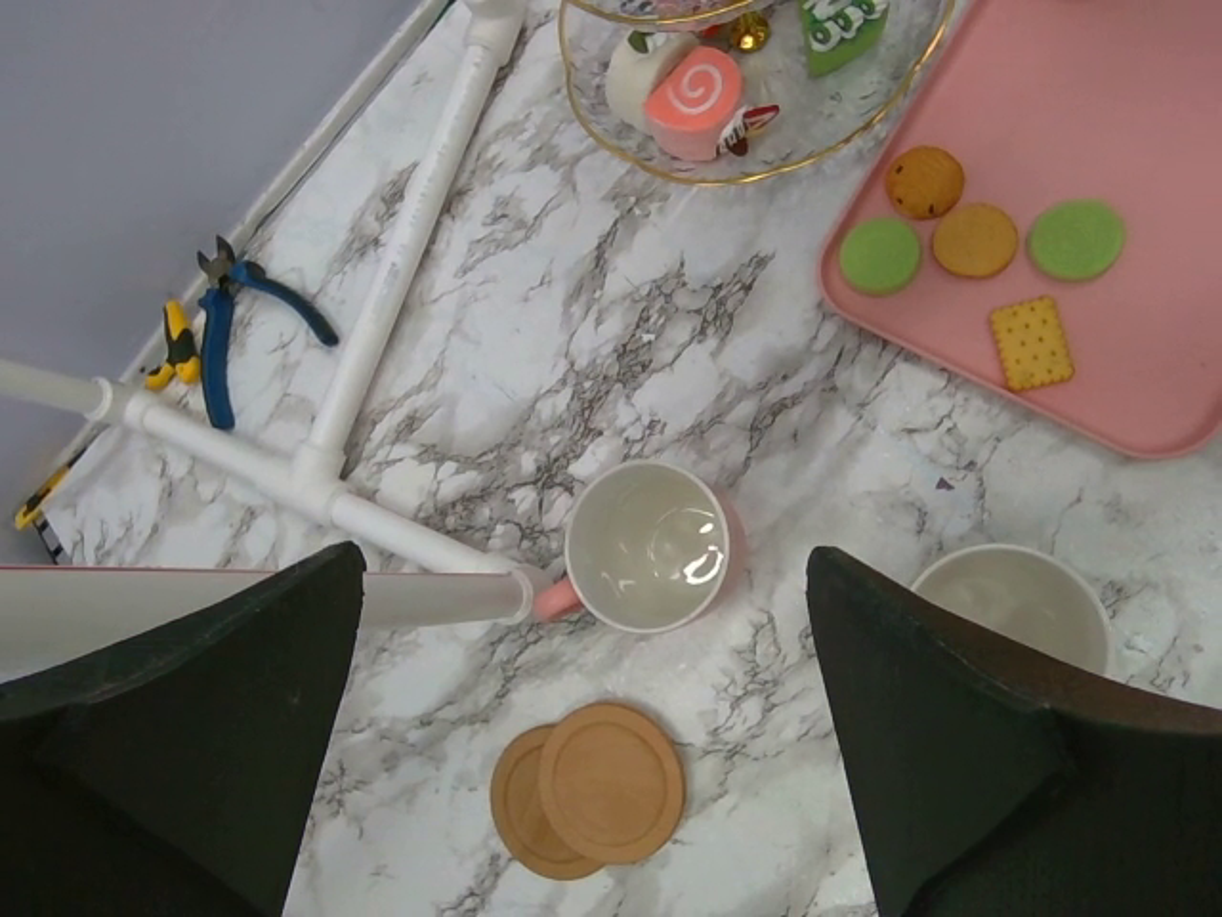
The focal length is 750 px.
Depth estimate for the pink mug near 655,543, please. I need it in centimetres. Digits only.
44.5
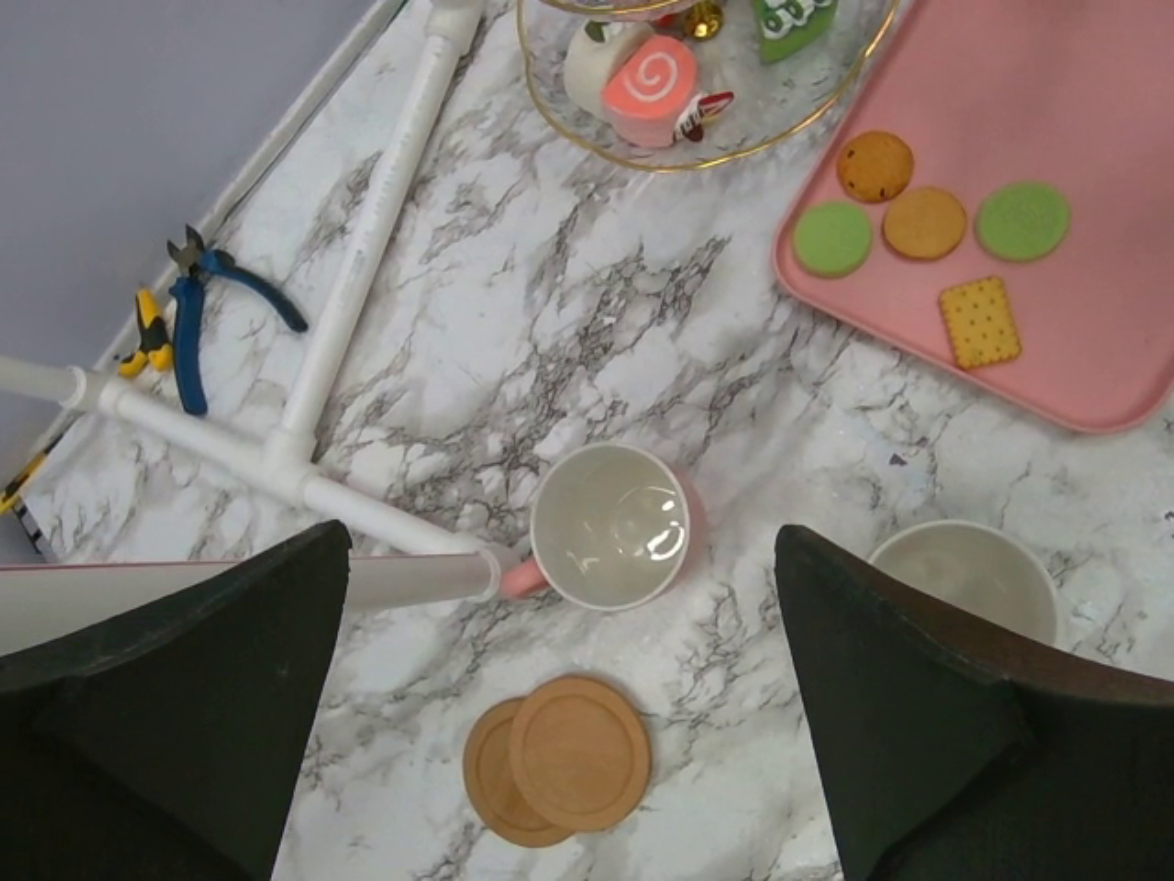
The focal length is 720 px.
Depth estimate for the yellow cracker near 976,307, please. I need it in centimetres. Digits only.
39.5
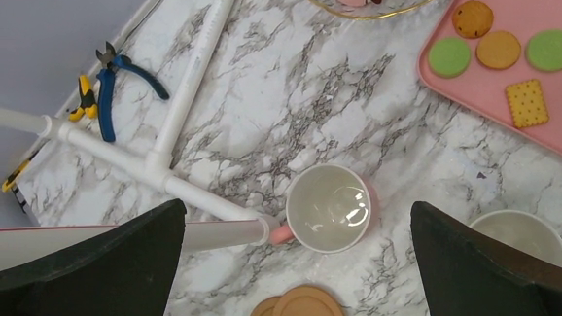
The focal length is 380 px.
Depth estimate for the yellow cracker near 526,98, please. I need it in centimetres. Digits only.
39.3
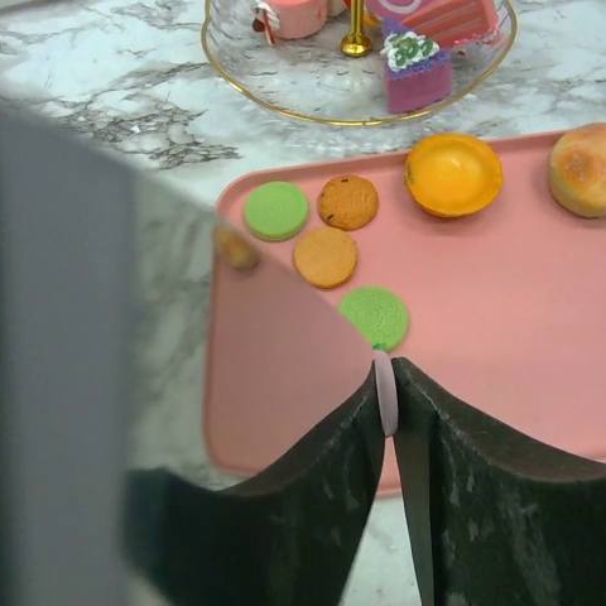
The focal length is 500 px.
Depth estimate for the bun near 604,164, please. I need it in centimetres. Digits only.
30.1
